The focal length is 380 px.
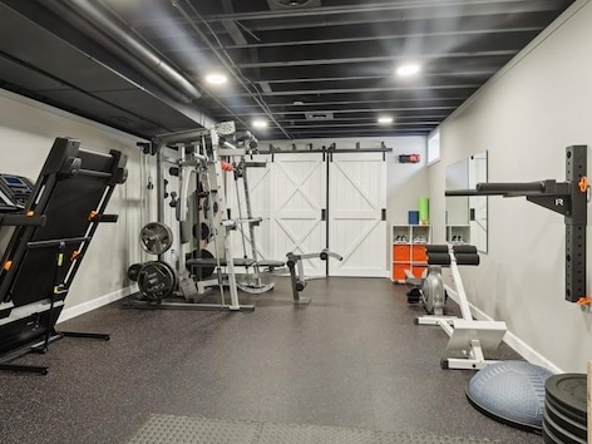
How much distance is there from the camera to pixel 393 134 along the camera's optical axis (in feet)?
23.7

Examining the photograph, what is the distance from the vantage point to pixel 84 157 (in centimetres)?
300

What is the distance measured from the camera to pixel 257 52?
11.6ft

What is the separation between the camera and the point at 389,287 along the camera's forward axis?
20.7 ft

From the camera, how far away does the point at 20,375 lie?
2.92 meters

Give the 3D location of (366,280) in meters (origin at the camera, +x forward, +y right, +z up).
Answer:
(6.97, 1.30, -1.06)

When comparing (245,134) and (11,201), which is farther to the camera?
(245,134)

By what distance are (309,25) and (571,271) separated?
97.5 inches

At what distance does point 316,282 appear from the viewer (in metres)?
6.75

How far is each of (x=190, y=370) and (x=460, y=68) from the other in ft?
12.3

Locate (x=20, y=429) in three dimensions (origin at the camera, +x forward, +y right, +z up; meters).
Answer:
(2.21, -1.58, -1.19)

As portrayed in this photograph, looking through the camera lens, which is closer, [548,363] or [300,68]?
[548,363]

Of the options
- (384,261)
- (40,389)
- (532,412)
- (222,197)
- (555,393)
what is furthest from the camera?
(384,261)

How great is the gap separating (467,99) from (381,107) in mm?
1097

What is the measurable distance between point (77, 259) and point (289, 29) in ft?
9.37

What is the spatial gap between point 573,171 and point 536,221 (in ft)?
2.51

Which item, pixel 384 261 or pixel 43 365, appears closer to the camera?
pixel 43 365

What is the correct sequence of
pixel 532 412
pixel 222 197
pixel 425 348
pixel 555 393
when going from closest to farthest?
pixel 555 393
pixel 532 412
pixel 425 348
pixel 222 197

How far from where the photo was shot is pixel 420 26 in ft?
9.64

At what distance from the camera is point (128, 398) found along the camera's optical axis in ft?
8.45

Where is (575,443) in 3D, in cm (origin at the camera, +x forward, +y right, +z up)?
(171, 123, -98)

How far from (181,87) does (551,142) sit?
3.42 meters

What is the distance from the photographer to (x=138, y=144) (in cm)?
532
